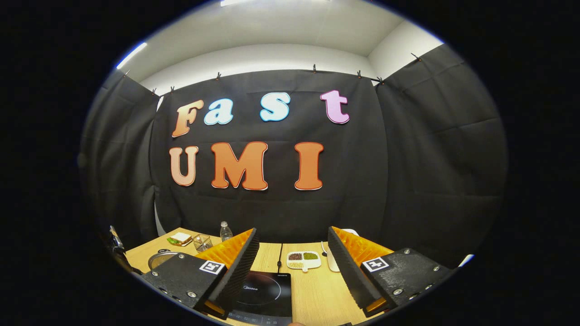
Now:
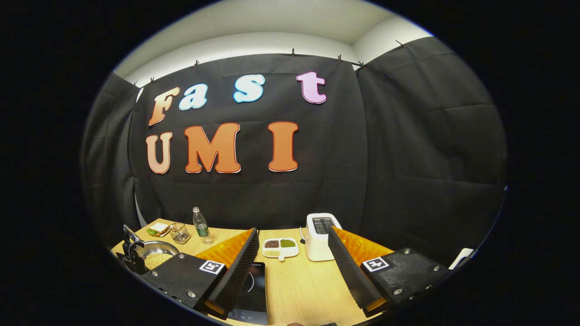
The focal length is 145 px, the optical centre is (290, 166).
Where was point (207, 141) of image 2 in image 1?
[234, 158]
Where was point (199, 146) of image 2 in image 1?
[226, 162]
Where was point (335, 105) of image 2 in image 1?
[357, 124]
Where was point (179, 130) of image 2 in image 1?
[205, 145]
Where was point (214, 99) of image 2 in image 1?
[240, 116]
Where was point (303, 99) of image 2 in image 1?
[328, 119]
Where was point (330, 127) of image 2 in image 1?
[353, 147]
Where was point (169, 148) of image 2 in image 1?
[194, 162]
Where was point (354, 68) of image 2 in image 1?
[373, 84]
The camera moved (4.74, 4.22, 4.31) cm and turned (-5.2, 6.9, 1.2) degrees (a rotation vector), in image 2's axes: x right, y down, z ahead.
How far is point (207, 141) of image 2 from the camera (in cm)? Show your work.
Match in image 1: (234, 158)
Lens distortion: too large to triangulate
Depth ≈ 70.2 cm
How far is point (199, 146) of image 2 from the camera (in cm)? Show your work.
Match in image 1: (226, 162)
Lens distortion: too large to triangulate
Depth ≈ 69.6 cm
